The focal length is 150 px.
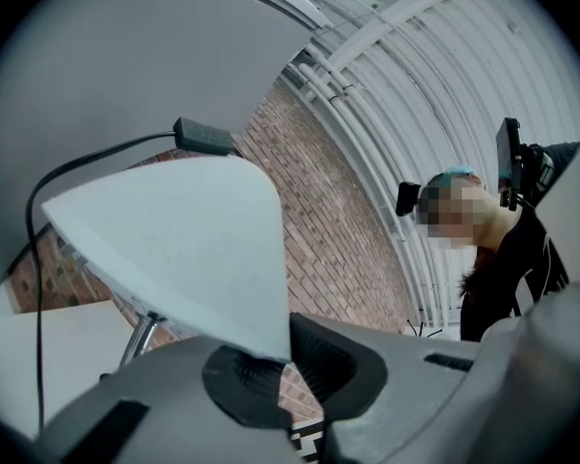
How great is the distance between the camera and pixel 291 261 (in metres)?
0.672

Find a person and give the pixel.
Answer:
[505,257]

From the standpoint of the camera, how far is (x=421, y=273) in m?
1.503

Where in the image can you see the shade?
(185, 257)

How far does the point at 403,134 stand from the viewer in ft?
3.993

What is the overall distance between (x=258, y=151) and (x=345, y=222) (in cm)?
71.1

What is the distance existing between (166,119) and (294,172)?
664mm

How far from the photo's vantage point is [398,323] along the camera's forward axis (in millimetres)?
1244

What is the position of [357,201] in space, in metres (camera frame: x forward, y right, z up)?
(1.242, 0.577, 0.262)

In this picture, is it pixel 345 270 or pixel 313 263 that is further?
pixel 345 270

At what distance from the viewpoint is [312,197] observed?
2.899 ft

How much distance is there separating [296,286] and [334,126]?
1.539 m

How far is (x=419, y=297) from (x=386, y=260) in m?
1.223

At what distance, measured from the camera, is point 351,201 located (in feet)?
3.837

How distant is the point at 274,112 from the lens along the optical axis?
93.8 centimetres

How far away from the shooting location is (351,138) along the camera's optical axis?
1.205 metres

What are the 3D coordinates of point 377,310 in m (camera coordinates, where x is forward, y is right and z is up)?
(1.024, 0.697, -0.613)

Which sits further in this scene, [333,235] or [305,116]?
[305,116]

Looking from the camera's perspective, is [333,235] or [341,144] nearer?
[333,235]
